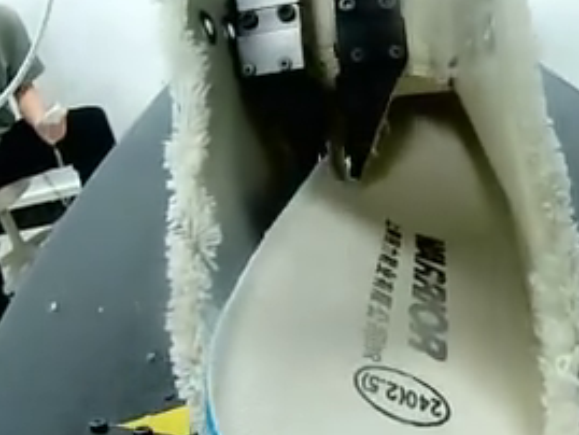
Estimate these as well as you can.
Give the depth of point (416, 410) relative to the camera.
about 7.7 cm

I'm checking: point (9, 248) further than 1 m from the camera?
yes

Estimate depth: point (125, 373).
about 14.8 cm

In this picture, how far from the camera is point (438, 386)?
about 8.1 cm

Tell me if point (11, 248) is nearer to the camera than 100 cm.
no

